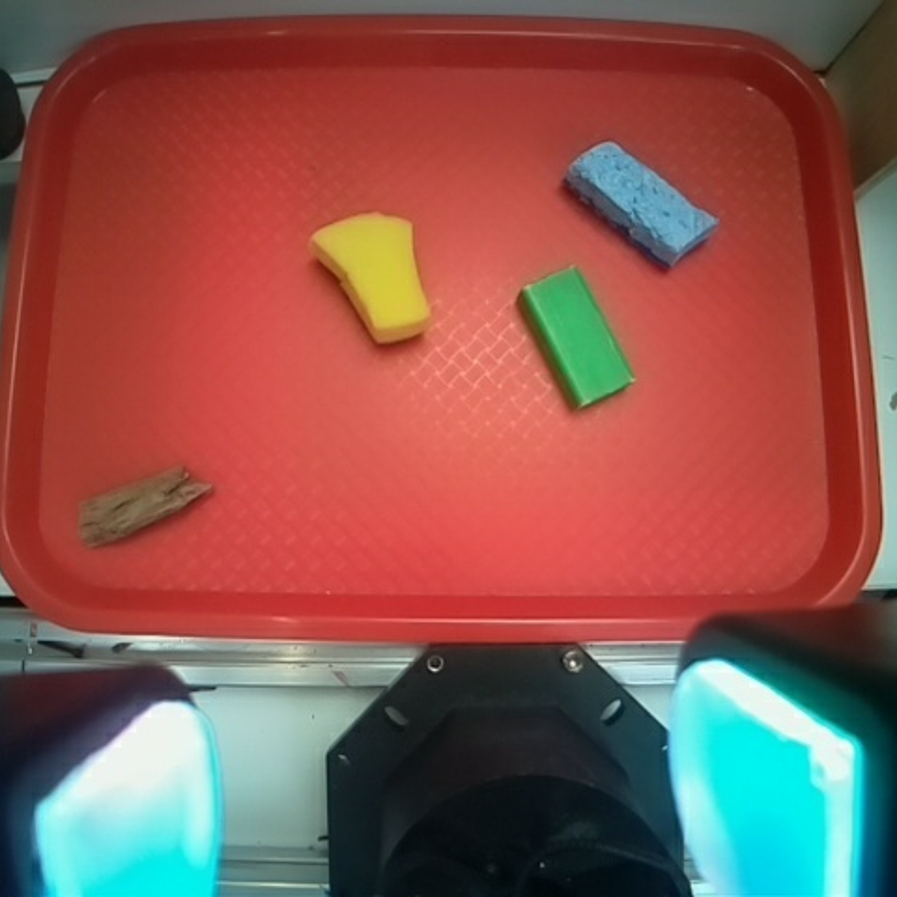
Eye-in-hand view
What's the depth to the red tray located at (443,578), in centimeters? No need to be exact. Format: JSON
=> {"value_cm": 29}
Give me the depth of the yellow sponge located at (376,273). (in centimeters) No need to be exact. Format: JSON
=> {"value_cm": 29}
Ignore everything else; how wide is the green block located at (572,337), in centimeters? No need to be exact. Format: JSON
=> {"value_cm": 3}
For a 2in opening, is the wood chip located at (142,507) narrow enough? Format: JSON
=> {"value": true}
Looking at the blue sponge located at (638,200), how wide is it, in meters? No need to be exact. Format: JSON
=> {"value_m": 0.03}
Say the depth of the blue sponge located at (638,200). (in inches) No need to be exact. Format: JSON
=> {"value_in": 12}
